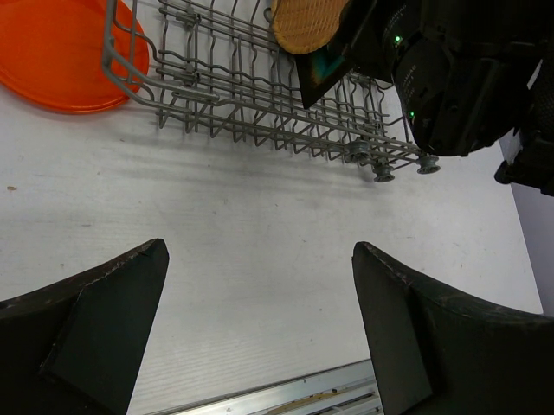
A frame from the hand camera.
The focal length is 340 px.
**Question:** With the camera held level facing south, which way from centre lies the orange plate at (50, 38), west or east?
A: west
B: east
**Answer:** B: east

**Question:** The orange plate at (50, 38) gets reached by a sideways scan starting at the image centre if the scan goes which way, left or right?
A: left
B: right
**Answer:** A: left

